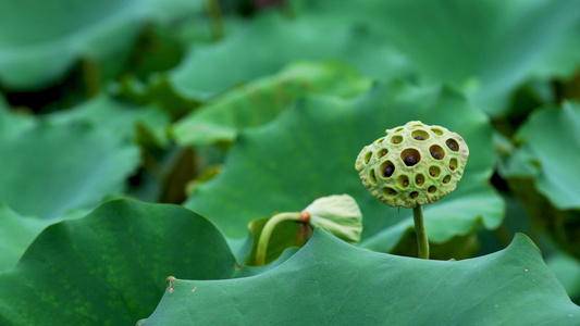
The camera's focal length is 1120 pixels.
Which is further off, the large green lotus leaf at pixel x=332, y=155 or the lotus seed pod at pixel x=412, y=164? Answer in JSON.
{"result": "large green lotus leaf"}
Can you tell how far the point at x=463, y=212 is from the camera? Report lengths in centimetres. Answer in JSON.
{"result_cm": 121.5}
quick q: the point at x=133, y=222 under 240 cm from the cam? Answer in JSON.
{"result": true}
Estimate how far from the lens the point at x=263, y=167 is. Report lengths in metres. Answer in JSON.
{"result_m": 1.343}
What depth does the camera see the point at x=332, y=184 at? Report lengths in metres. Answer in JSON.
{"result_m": 1.310}
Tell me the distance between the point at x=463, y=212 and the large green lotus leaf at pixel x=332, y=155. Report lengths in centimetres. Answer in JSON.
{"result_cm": 19.0}
